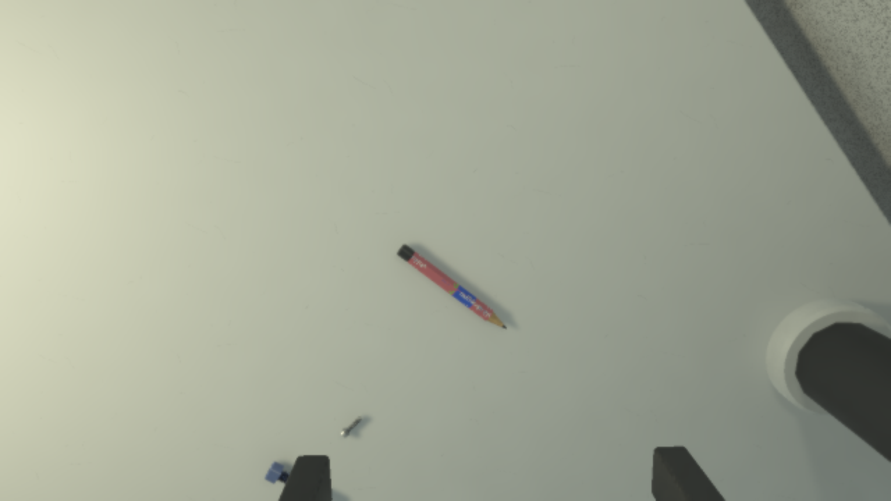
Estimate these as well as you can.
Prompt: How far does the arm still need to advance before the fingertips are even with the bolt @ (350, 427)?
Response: ~11.7 in

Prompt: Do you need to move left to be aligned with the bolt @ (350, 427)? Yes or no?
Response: Yes

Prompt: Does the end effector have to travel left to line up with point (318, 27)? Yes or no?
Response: Yes

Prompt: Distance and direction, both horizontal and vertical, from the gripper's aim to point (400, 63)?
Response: Left: 1.6 in and up: 4.9 in

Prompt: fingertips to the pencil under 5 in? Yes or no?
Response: No

